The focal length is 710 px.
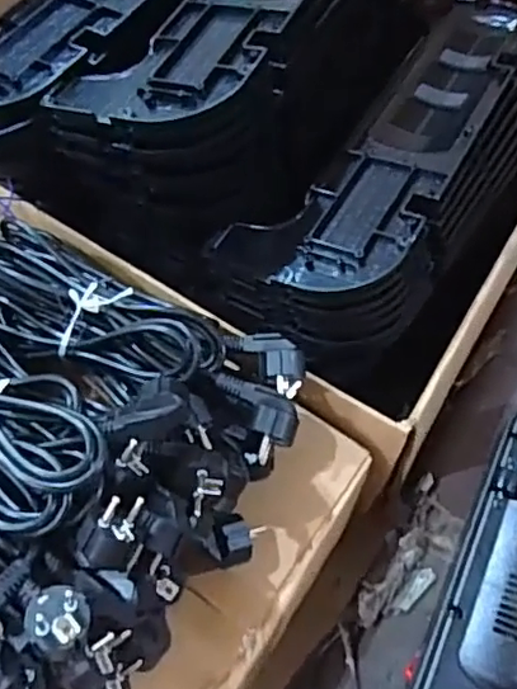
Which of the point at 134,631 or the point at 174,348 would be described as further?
the point at 174,348

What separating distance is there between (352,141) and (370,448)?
12.33 inches

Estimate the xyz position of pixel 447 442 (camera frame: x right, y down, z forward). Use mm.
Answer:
(181, 93, 687)

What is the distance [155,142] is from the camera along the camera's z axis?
1.918ft

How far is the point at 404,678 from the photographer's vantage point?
0.559 m

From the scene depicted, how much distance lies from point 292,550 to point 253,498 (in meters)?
0.052

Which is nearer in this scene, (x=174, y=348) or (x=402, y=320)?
(x=174, y=348)

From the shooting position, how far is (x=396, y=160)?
0.668m

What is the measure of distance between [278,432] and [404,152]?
0.315 metres

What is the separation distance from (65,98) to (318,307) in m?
0.287

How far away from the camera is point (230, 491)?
1.726 ft

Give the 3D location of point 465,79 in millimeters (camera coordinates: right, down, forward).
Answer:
(222, -285, 747)

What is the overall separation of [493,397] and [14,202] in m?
0.503

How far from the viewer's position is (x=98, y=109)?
590 mm

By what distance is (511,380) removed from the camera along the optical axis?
70.6cm

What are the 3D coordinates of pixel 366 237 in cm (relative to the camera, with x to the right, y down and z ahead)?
(9.4, -9.4, 61.9)

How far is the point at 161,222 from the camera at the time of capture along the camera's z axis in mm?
736

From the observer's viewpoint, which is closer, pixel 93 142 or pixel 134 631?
pixel 134 631

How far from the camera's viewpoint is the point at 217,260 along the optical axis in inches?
25.54

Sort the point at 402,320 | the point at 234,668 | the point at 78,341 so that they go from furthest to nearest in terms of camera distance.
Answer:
the point at 402,320 > the point at 78,341 > the point at 234,668

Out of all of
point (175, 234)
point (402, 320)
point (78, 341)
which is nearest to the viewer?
point (78, 341)

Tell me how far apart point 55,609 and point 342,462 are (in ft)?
0.835

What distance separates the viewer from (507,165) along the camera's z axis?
743 millimetres
